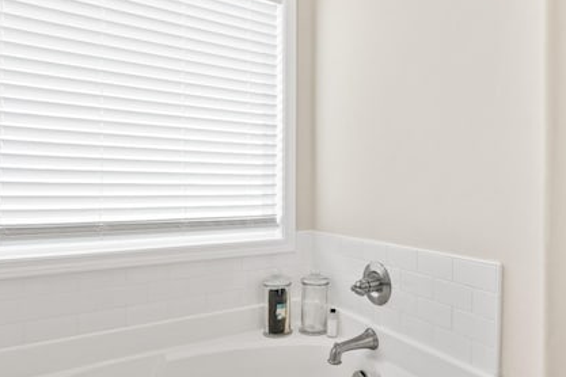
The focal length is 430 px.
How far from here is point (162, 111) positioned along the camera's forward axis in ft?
5.40

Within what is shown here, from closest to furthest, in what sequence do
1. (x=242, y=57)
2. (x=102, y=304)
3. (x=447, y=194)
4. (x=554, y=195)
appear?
(x=554, y=195)
(x=447, y=194)
(x=102, y=304)
(x=242, y=57)

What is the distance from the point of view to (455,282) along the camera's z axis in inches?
48.5

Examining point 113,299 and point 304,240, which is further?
point 304,240

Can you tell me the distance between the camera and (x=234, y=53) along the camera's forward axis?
1788mm

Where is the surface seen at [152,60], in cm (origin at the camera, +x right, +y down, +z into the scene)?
(-47, -47, 163)

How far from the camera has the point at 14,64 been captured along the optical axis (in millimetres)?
1414

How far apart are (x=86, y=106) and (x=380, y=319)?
1246 mm

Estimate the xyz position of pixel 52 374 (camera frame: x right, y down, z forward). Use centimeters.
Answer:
(-71, 58, 142)

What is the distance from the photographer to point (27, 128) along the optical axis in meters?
1.43

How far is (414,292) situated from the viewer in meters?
1.36

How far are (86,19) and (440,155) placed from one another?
125 cm

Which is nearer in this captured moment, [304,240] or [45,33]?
[45,33]

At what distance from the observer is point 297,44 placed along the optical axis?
1919mm

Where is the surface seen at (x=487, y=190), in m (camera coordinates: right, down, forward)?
(0.58, 0.01, 1.15)

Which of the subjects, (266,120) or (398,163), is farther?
(266,120)

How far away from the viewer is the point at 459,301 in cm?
121

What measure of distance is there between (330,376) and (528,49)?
1246 mm

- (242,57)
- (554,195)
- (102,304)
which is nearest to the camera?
(554,195)

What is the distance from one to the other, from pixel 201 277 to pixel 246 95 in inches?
29.8

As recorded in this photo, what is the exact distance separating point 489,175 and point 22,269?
4.63ft

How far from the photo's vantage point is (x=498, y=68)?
1.12m

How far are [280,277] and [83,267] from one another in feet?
2.35
